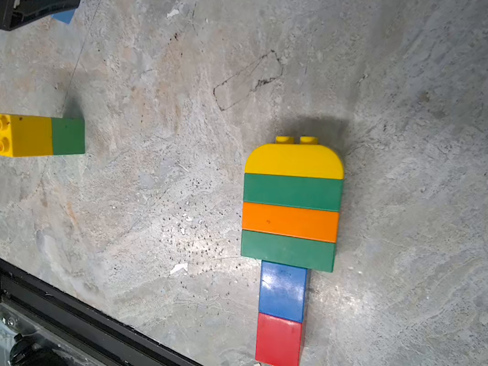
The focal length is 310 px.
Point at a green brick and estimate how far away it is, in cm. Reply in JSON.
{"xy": [311, 254], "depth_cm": 20.7}
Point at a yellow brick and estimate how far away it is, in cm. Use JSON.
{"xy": [18, 135], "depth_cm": 25.5}
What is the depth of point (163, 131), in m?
0.275
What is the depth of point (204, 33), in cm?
24.4
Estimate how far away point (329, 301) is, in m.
0.238
